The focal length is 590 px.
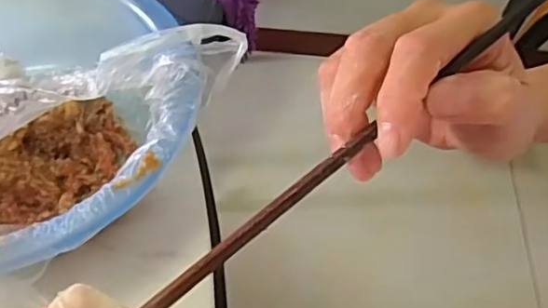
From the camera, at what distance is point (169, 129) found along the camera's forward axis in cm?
33.5

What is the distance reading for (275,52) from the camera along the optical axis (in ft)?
5.066

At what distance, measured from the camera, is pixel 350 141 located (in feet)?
0.803

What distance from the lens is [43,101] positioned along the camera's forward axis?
351 millimetres

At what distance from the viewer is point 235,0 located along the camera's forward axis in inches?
41.07

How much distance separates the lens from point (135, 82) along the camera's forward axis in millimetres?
384

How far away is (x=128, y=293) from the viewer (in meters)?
0.363

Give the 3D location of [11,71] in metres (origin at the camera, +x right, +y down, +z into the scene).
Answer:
(-0.199, -0.062, 0.418)

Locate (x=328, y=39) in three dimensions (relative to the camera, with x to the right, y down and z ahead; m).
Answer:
(0.132, -0.297, 1.517)

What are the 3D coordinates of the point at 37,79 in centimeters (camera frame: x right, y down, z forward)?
(-16.6, -5.2, 38.9)

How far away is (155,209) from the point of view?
0.393m

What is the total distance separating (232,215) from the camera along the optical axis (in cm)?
126.4

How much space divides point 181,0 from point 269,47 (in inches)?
21.53
